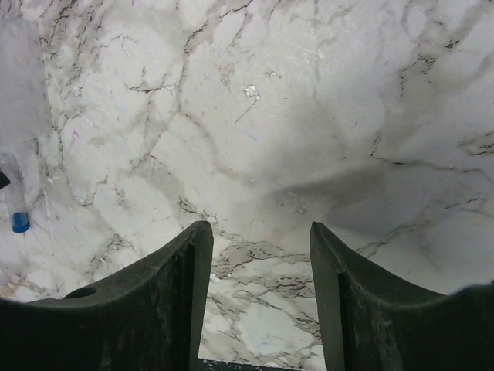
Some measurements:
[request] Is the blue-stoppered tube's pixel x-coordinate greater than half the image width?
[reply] no
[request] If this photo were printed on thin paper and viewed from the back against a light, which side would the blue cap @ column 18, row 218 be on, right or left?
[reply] right
